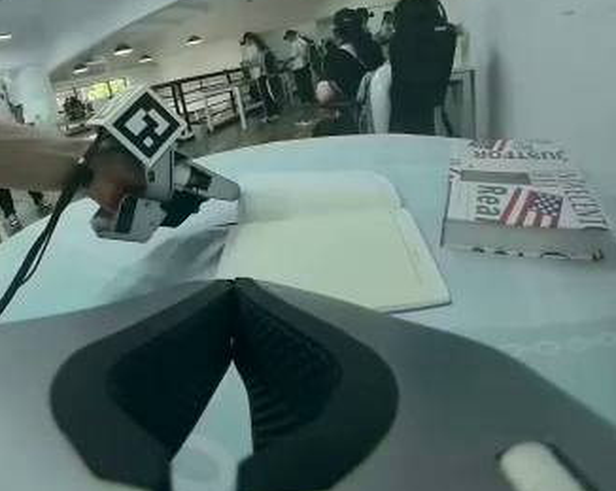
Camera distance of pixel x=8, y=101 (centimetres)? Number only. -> 144
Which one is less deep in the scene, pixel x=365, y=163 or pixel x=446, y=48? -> pixel x=365, y=163
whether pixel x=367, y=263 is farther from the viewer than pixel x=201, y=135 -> no
